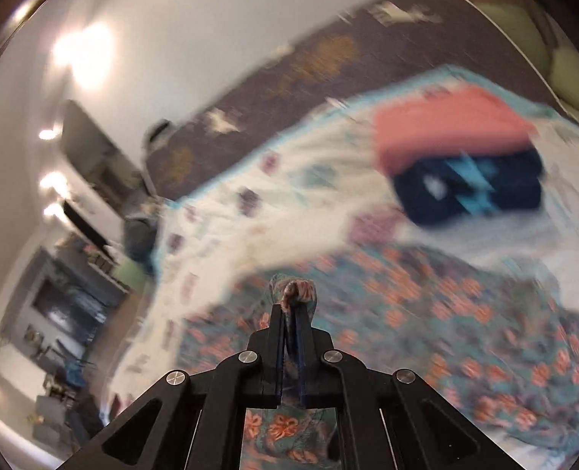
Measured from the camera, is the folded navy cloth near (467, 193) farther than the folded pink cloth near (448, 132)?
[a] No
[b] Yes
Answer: b
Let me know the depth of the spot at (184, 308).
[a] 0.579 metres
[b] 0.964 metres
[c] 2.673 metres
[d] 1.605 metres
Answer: a
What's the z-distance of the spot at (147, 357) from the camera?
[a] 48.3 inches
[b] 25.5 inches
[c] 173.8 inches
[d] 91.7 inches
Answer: b
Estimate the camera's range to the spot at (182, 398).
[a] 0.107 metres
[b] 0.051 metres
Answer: b
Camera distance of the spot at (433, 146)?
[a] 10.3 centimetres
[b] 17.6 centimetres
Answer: b
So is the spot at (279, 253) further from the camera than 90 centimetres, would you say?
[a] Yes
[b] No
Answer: b
